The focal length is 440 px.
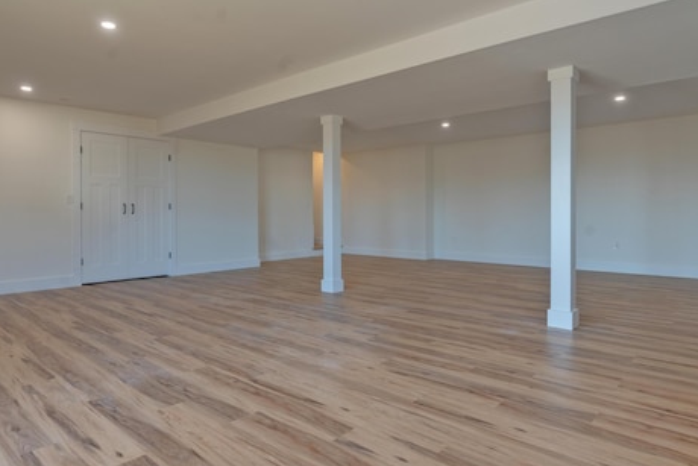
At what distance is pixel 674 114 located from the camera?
655cm

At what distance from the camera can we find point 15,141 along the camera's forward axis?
5558 millimetres

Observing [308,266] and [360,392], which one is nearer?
[360,392]

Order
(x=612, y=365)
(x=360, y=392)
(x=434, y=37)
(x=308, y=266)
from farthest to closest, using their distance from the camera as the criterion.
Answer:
(x=308, y=266)
(x=434, y=37)
(x=612, y=365)
(x=360, y=392)

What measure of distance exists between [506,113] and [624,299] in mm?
2870

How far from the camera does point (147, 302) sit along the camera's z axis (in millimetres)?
5014

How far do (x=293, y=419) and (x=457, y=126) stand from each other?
6.14 meters

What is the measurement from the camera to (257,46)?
154 inches

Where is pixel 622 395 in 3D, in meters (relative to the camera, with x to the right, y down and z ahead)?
(1.50, 0.89, 2.47)

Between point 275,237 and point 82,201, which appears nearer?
point 82,201

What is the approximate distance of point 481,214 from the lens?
8.76 meters

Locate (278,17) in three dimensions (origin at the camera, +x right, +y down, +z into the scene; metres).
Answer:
(-0.55, -1.66, 3.32)

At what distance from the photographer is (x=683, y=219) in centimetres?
673

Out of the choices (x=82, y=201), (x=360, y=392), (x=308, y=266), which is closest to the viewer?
(x=360, y=392)

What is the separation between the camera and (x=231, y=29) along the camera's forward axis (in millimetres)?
3535

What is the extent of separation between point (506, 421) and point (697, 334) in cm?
258

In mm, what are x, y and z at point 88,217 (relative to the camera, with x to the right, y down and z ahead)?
(-3741, -223, 6191)

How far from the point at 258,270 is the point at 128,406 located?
18.0 feet

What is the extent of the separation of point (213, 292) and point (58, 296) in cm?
185

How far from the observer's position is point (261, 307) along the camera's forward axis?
4760 mm

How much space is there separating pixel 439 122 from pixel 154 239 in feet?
16.1

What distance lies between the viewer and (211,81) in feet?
16.2

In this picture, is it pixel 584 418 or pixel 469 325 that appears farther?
pixel 469 325
